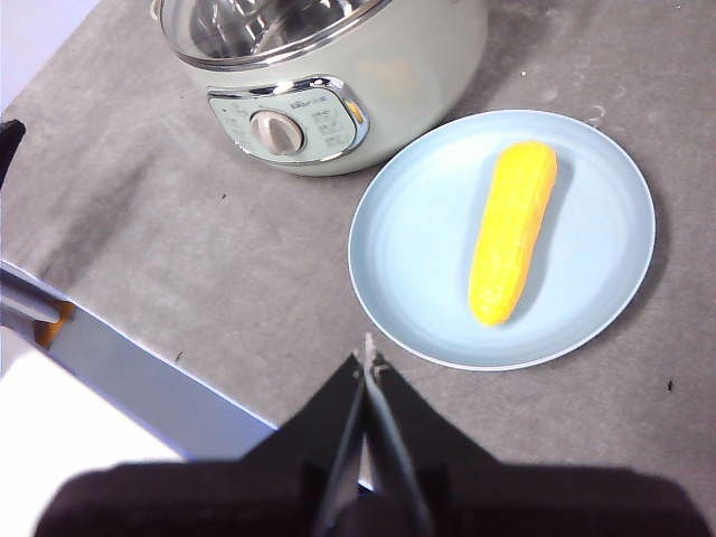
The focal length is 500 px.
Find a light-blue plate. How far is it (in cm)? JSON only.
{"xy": [418, 215], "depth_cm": 38.9}
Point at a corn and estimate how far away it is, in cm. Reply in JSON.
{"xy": [526, 168], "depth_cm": 33.1}
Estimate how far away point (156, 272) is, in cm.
46.9
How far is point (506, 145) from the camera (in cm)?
38.3
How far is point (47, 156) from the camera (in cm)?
63.4
